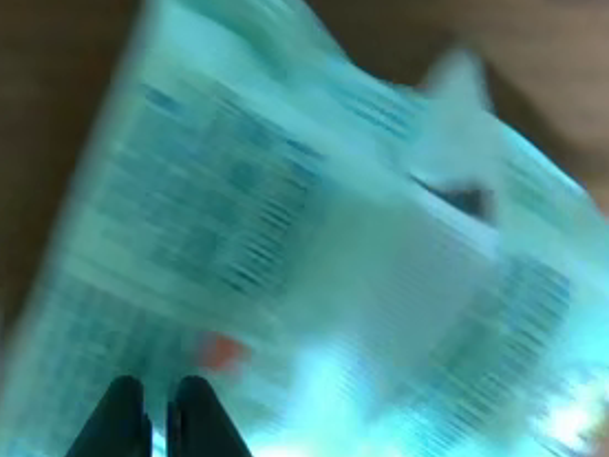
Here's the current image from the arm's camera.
Q1. Work out how far the point at (x=38, y=36) is from the camera's viewpoint. I need it in millimeters. Just the number.
A1. 96

Q2. Tell me how far into the scene the point at (x=122, y=422) sits, measured from the camera. I need it in millimeters. Just the number.
A2. 79

Q3. Report the point-to-point distance between the point at (x=38, y=36) and the point at (x=76, y=369). I need it in millimeters. Just the number.
A3. 47

Q4. Need depth of the point at (x=248, y=307) from the camera. I need it in millimeters. Just the number.
A4. 96

Q5. How long would a straight line from the point at (x=248, y=307) to the point at (x=239, y=336) be? I need it in millimeters. Just the number.
A5. 4

